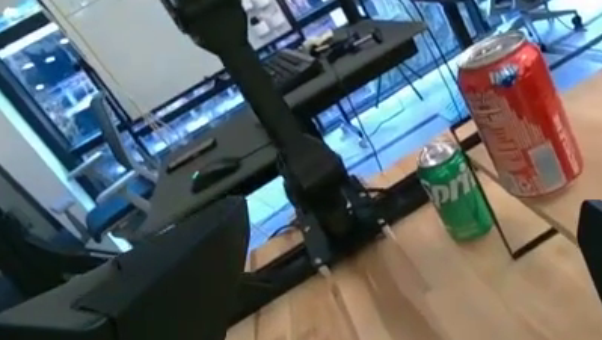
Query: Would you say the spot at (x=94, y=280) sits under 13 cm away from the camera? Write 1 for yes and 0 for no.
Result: 1
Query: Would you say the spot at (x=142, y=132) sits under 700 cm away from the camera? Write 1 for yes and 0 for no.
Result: 1
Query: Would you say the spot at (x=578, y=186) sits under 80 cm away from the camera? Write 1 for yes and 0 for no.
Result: 1
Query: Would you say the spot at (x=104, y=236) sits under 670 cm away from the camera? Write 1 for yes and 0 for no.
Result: 1
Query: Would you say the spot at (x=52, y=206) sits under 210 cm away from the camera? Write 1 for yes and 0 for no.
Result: 0
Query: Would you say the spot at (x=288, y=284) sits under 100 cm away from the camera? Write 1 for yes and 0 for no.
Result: 1
